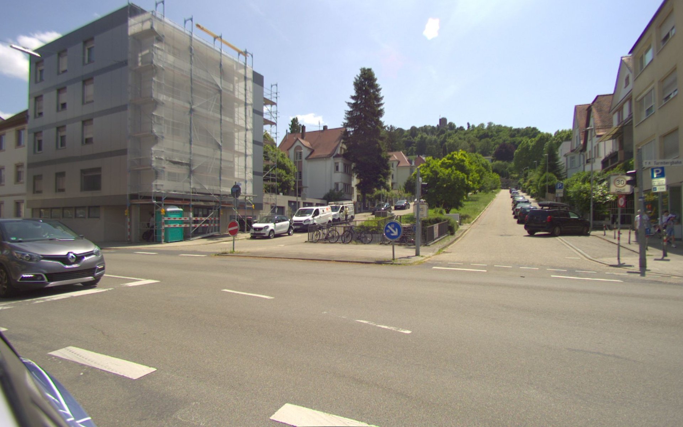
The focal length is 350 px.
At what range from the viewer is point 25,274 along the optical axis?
23.3 feet

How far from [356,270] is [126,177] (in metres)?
18.9

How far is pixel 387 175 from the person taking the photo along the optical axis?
53.4 meters

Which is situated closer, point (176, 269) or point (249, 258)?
point (176, 269)

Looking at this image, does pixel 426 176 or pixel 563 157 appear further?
pixel 563 157

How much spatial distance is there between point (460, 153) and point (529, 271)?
26932 millimetres

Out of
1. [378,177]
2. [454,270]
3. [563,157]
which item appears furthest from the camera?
[563,157]

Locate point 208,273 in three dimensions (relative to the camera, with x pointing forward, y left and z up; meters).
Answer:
(9.82, 3.52, -1.64)

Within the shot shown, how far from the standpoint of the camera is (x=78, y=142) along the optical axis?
25070mm

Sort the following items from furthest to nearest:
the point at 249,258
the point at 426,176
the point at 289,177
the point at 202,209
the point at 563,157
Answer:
the point at 563,157, the point at 289,177, the point at 426,176, the point at 202,209, the point at 249,258

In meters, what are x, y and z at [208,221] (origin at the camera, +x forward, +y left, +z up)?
(24.82, 8.90, -0.64)

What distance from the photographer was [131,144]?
2171 centimetres

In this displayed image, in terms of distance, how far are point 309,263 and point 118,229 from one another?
19.0 metres

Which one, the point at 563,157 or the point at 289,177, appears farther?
the point at 563,157

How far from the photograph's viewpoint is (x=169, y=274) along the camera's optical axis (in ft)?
31.9

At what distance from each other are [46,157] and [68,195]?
441 cm

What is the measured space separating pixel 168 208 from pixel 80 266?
15013 millimetres

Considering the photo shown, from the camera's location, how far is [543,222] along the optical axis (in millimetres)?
21103

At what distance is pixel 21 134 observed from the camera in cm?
3100

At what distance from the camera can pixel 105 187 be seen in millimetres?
23169

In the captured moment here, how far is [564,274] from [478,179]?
26571 millimetres

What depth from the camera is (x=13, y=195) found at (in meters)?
30.5

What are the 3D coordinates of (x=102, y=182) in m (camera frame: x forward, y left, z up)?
(23.42, 15.39, 1.94)
